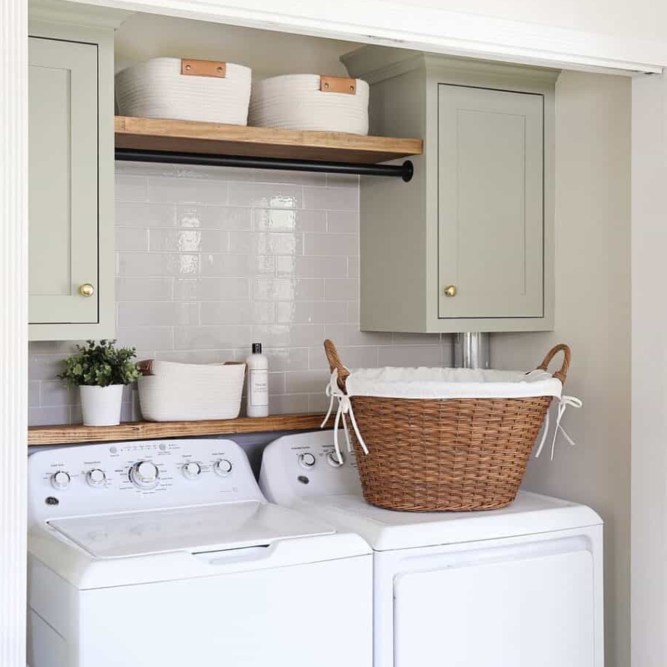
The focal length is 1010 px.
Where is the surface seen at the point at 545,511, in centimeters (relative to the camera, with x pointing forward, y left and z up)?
(260, -55, -46)

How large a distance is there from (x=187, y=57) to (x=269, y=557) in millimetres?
1526

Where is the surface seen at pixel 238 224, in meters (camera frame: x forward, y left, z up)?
(3.02, 0.29, 0.33)

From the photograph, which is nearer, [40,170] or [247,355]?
[40,170]

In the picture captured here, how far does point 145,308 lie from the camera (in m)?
2.90

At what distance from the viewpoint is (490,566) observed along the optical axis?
2458mm

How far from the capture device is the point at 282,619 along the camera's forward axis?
217cm

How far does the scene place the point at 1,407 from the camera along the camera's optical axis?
183 centimetres

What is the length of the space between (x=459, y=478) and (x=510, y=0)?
3.82 feet

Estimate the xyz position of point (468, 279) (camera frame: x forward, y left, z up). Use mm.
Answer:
(2943, -396, 159)

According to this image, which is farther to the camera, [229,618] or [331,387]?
[331,387]

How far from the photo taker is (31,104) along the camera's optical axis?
2362mm

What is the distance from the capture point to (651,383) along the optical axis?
8.62ft

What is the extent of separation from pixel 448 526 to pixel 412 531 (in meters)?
0.11

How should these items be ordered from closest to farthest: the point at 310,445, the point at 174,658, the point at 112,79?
the point at 174,658 < the point at 112,79 < the point at 310,445

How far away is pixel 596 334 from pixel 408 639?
107 cm

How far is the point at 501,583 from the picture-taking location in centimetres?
246

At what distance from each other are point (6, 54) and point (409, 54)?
1.35 metres

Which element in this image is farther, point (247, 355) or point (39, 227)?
point (247, 355)

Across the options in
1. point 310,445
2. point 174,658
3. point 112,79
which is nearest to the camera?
point 174,658

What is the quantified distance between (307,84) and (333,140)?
0.55 feet

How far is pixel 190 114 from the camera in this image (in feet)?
8.61

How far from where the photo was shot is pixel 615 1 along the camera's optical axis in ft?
8.27
